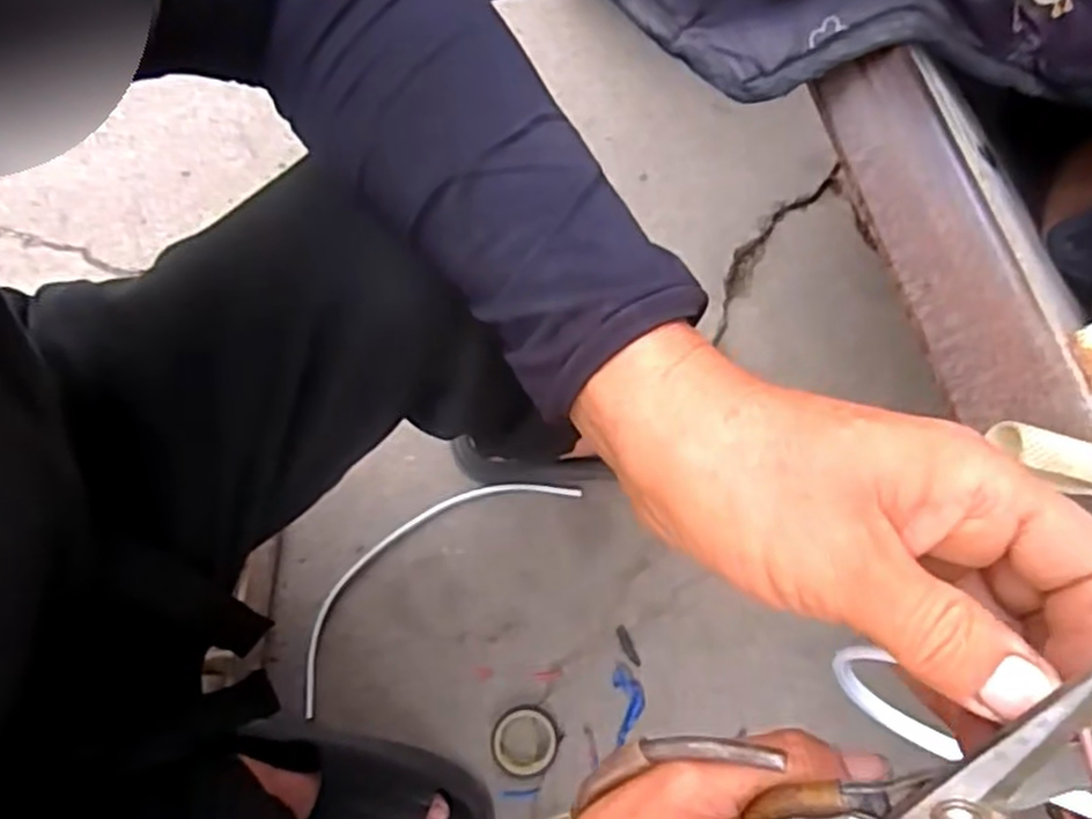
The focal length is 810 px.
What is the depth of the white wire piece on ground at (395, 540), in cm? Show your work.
Endpoints: (303, 717), (579, 487)
Physical size ≈ 34.4 cm
Size in pixels = √((579 - 303)² + (717 - 487)²) = 359 px
Distance = focal length · physical size / size in pixels = 810 · 34.4 / 359 = 77.6 cm
